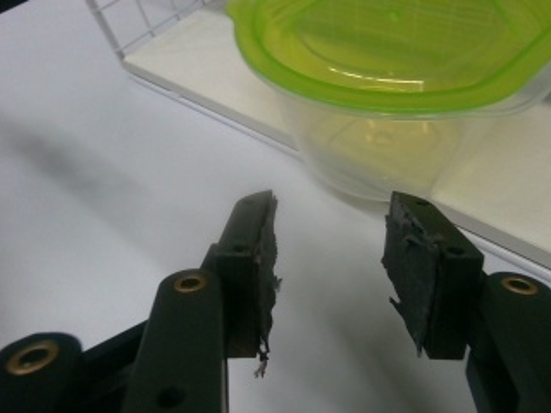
[request] Quick one: depth of the white bottom board near column 550, row 224 (inches)? Just the number.
[reply] 5.2
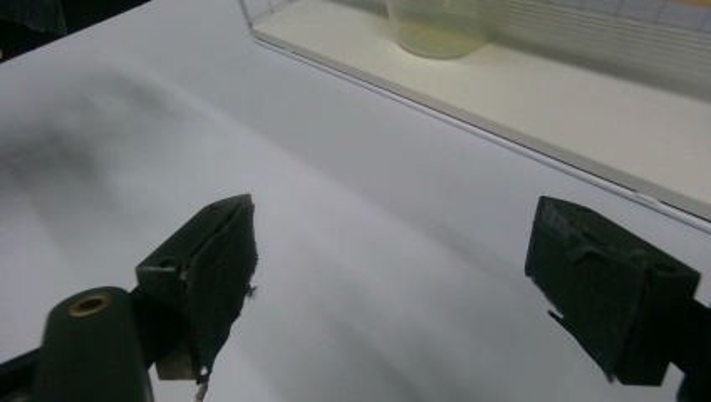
[request] Quick one: depth of the tub near column 440, row 25 (inches)? Just the number.
[reply] 10.4
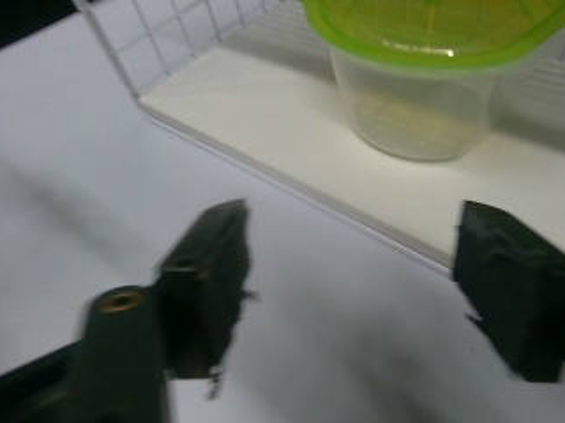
[request] Quick one: depth of the point at column 216, row 175 (inches)? Just the number.
[reply] 8.7
